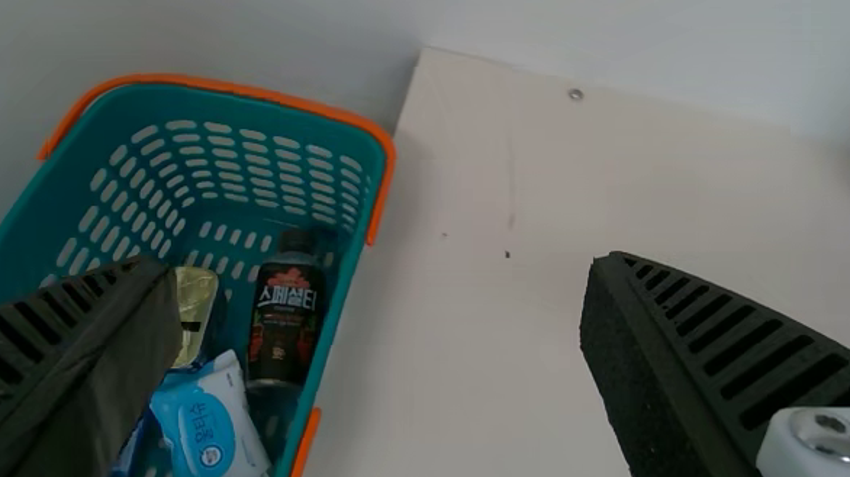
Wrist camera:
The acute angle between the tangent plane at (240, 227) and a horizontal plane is 2 degrees.
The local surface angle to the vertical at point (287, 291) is 88 degrees.
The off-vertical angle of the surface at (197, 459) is 88 degrees.
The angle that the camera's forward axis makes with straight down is 27 degrees.
